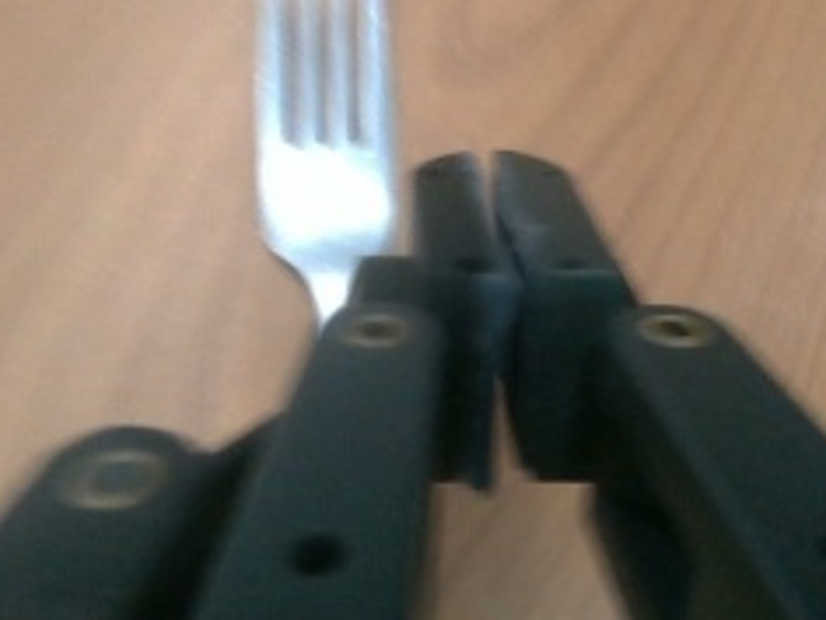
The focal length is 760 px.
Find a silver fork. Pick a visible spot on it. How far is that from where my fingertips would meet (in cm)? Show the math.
Where the fingertips would meet: at (464, 258), depth ≈ 10.8 cm
Silver fork: at (323, 96), depth ≈ 14.0 cm
Forward = object depth - fingertip depth = 14.0 - 10.8 = 3.2 cm
Right of the fingertips ≈ -2.4 cm
Down from the fingertips ≈ -3.1 cm
Straight-line distance = √(forward² + right² + down²) = √(3.2² + (-2.4)² + (-3.1)²) = 5.1 cm
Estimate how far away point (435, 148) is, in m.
0.141
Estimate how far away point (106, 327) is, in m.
0.128
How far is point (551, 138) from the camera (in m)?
0.145
